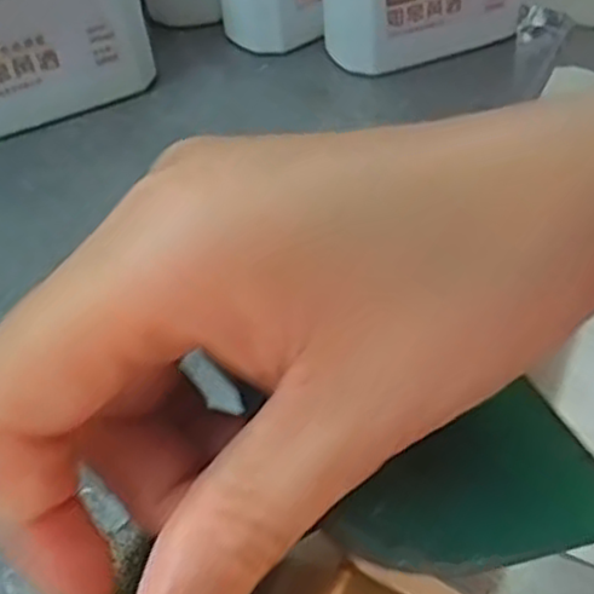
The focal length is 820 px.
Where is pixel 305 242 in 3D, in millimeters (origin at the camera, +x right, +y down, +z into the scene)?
(2, -9, 128)

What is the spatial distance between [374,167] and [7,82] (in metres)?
0.32

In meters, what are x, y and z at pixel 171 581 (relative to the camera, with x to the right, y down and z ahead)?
(-0.020, 0.045, 0.134)

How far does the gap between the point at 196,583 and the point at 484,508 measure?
2.13 inches

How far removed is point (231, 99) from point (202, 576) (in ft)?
1.12

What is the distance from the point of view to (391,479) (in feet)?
0.49

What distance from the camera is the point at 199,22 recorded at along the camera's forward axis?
1.587ft

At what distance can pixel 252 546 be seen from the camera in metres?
0.14

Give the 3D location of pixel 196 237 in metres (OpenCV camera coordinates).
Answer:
(-0.015, -0.009, 0.127)

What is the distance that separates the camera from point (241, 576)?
137mm

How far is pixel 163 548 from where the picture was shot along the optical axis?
0.447 ft

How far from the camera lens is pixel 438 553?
14.7 cm

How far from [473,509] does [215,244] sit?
0.07 meters

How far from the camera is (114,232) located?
13.0 cm

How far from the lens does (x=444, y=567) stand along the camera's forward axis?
14.7 centimetres

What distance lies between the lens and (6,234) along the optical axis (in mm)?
370
